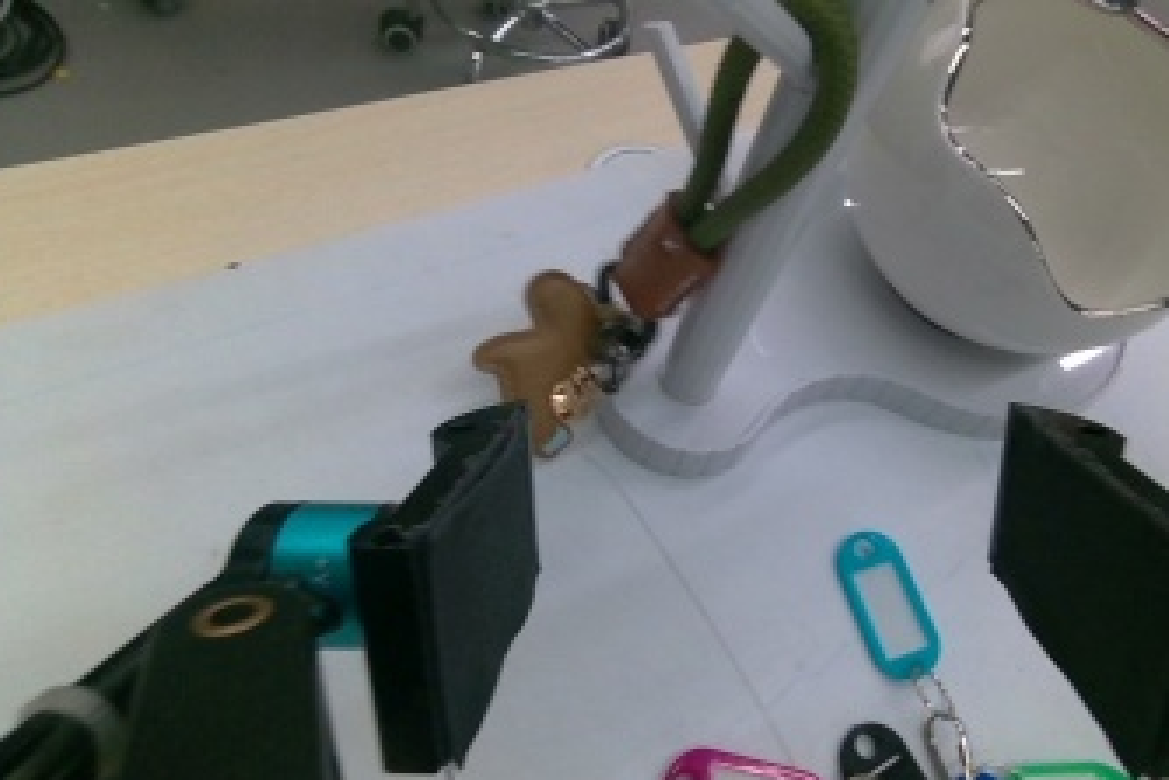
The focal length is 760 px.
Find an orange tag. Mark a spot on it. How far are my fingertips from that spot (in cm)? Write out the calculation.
Where the fingertips would meet: pixel (757, 469), depth ≈ 11.4 cm
Orange tag: pixel (663, 271), depth ≈ 19.2 cm
Forward = object depth - fingertip depth = 19.2 - 11.4 = 7.8 cm
Right of the fingertips ≈ -1.7 cm
Down from the fingertips ≈ -4.5 cm
Total distance = √(forward² + right² + down²) = √(7.8² + (-1.7)² + (-4.5)²) = 9.2 cm
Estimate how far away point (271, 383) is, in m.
0.23
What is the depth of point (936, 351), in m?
0.29
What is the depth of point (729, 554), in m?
0.24
